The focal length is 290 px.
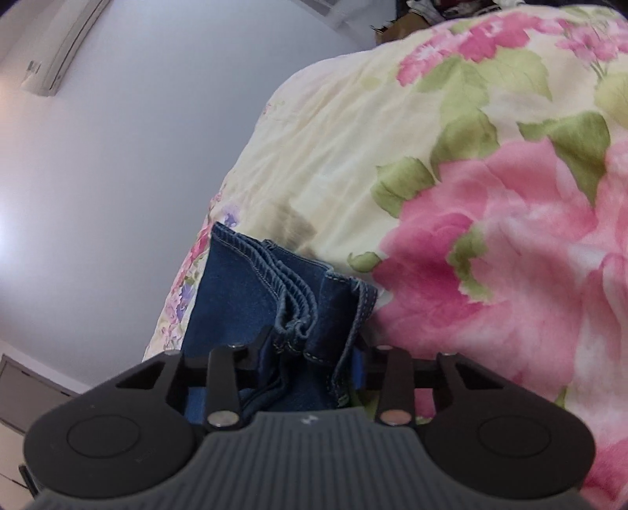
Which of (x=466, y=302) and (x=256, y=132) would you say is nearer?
(x=466, y=302)

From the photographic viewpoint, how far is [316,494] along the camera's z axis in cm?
3.7

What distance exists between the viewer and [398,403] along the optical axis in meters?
0.062

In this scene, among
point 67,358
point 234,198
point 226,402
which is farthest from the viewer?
point 67,358

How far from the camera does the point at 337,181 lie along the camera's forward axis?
22.1 cm

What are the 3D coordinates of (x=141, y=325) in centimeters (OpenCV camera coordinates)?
(-143.5, 52.5, 216.7)

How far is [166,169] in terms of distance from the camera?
1594 mm

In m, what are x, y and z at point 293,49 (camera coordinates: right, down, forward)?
(-0.102, -1.281, 1.408)

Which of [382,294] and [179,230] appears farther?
[179,230]

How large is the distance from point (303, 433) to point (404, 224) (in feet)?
0.410

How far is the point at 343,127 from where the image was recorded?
245mm

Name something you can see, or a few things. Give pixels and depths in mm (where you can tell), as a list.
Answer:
- pale wall [118, 177]: 1525 mm
- air conditioner [59, 43]

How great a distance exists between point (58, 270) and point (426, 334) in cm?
260.3

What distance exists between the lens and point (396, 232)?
0.154 metres

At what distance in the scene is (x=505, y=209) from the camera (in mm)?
100

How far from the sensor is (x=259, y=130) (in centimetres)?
56.1

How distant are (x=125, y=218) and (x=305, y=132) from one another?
72.09 inches

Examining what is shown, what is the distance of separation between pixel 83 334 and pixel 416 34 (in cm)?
303.8
